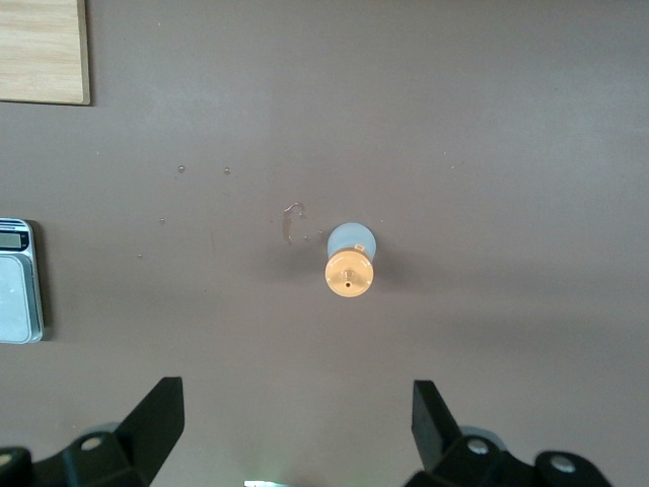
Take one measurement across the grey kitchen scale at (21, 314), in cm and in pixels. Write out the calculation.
Real size ≈ 19.6 cm
Edge pixels: (21, 220), (21, 343)
Size in the image = 343 - 220 = 123 px
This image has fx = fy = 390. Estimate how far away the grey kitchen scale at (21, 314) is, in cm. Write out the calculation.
Distance from the camera = focal length * real size / size in the image = 390 * 19.6 / 123 = 62.1 cm
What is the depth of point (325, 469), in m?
0.667
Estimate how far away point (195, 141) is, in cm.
57.2
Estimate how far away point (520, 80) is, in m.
0.524
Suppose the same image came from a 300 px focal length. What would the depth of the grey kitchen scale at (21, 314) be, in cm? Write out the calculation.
Distance from the camera = focal length * real size / size in the image = 300 * 19.6 / 123 = 47.8 cm
